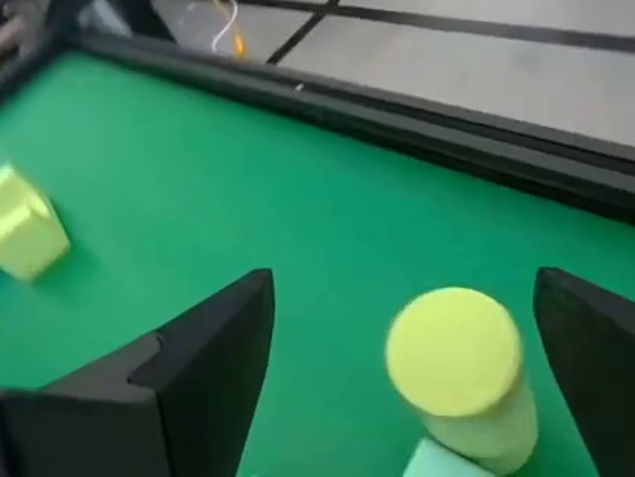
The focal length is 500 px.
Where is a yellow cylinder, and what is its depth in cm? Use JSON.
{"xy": [454, 362], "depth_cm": 10.9}
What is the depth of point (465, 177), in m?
0.218
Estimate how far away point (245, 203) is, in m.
0.252
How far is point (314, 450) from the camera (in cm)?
16.7
